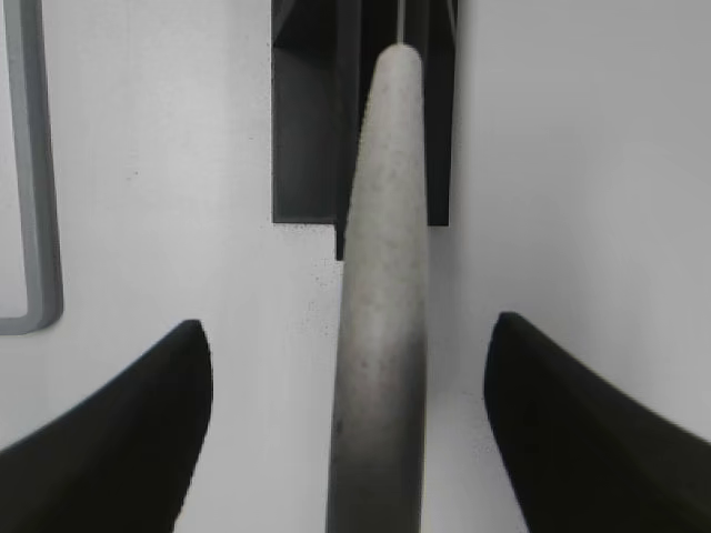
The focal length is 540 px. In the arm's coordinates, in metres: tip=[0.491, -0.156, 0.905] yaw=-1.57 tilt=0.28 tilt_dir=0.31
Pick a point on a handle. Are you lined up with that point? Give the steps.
Handle: pixel (383, 277)
Going straight down, the gripper lands at: (352, 360)
Error right in the picture ~ 0.007 m
Error up in the picture ~ 0.024 m
Picture right, in the arm's axes = (cos(yaw), sin(yaw)) = (cos(-1.57), sin(-1.57)) = (0.001, -1.000)
Picture up, in the arm's axes = (-sin(yaw), cos(yaw)) = (1.000, 0.001)
Move = error right * picture right + error up * picture up = 0.007 * (0.001, -1.000) + 0.024 * (1.000, 0.001) = (0.024, -0.007) m
Target = tip + move = (0.491, -0.156) + (0.024, -0.007) = (0.515, -0.163) m
Length of the move = sqrt(0.024**2 + (-0.007)**2) = 0.025 m
Lined up (within 0.02 m)? 0.025 >= 0.02, so no
